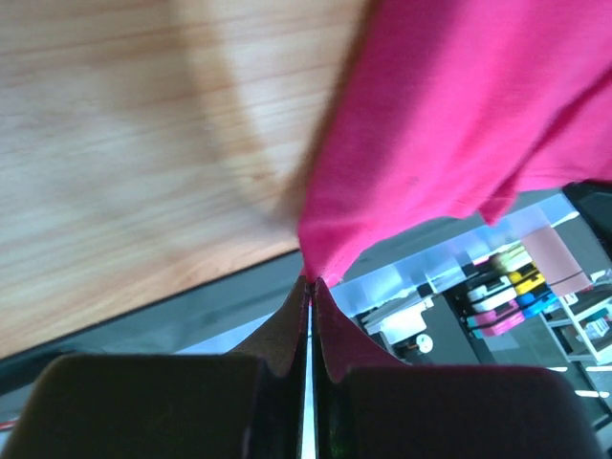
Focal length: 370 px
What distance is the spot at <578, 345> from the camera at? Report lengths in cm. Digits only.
383.5
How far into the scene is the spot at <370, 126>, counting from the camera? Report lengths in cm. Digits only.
9.5
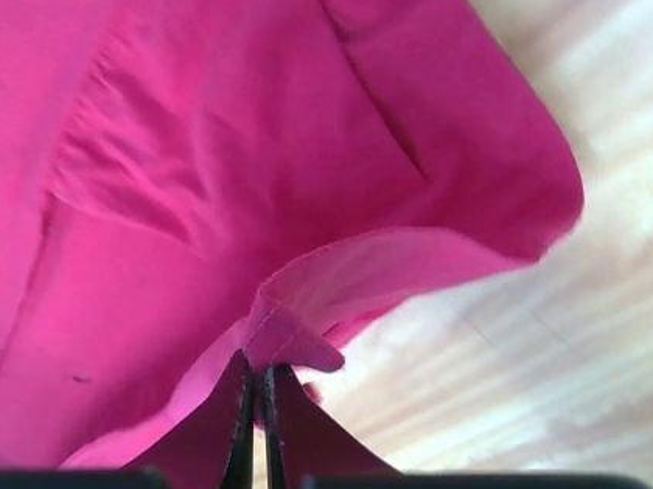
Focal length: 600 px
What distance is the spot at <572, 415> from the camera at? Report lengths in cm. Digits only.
33.3
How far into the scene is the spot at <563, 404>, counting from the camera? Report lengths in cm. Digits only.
33.1
